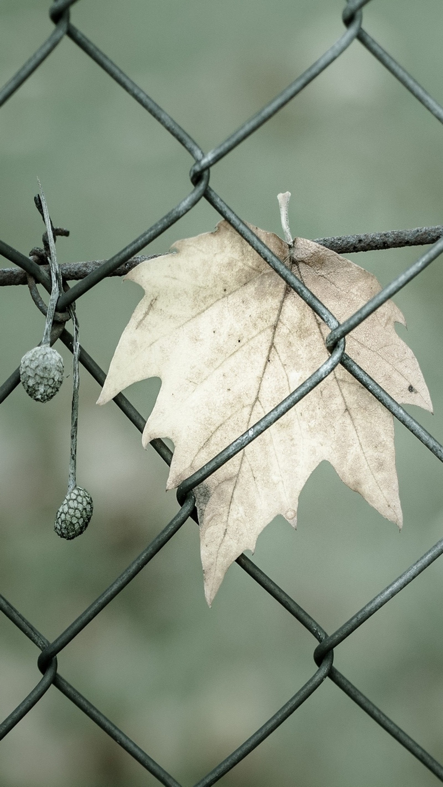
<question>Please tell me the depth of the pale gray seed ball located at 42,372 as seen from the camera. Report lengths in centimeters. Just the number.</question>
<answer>27.1</answer>
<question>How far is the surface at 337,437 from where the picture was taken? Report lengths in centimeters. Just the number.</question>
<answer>31.2</answer>
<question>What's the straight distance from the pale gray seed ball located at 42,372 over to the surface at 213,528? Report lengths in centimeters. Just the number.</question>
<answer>6.3</answer>
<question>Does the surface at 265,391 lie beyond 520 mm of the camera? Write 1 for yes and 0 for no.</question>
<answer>0</answer>
